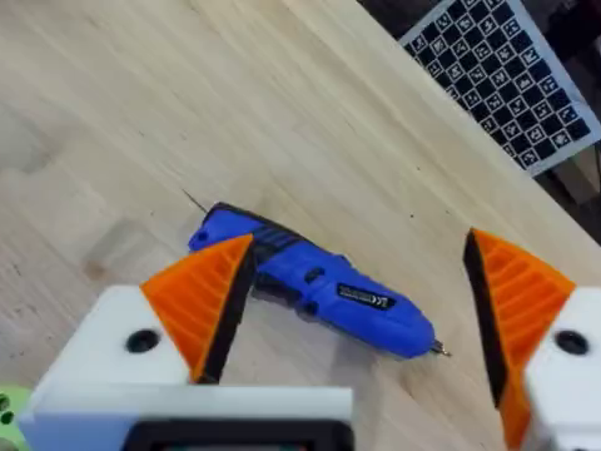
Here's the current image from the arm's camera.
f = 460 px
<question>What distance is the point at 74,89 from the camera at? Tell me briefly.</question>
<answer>The depth of the point at 74,89 is 369 mm.</answer>
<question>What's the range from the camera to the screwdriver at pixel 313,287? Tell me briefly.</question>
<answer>The screwdriver at pixel 313,287 has a depth from the camera of 340 mm.</answer>
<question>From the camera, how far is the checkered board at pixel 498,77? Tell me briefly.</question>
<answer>The z-distance from the camera to the checkered board at pixel 498,77 is 1360 mm.</answer>
